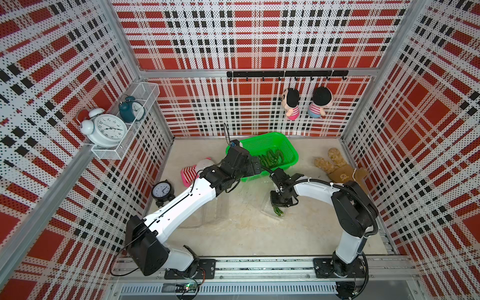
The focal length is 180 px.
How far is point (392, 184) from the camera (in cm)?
87.1
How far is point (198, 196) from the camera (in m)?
0.485
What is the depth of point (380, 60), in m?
0.889
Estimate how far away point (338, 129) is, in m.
1.238
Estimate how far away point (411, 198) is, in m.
0.766
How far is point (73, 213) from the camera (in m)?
0.588
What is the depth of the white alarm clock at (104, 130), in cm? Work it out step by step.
True size ~ 12.6 cm
Edges: (97, 145), (111, 114)
Size in pixels = sqrt((111 - 97)**2 + (145 - 114)**2) = 34 px
Distance from the camera = focal length * true size / size in pixels = 180 * 12.6 / 34 = 66.7 cm
